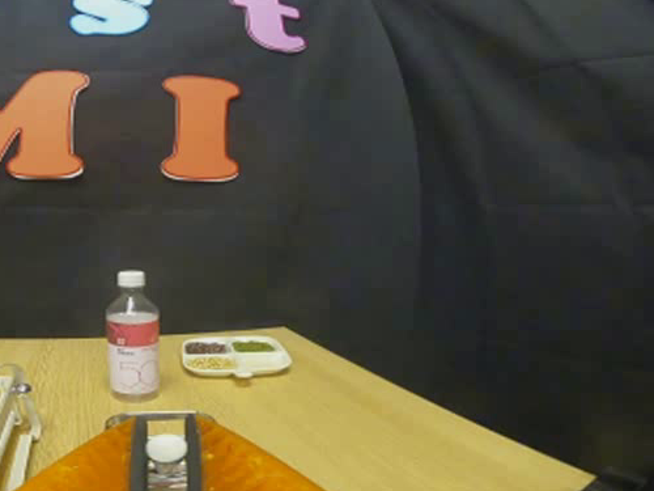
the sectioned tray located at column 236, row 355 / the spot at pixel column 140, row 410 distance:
21.0 cm.
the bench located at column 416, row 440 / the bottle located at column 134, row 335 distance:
33.5 cm.
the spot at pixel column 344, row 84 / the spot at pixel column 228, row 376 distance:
75.1 cm.
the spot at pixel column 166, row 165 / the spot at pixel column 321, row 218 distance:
33.3 cm.
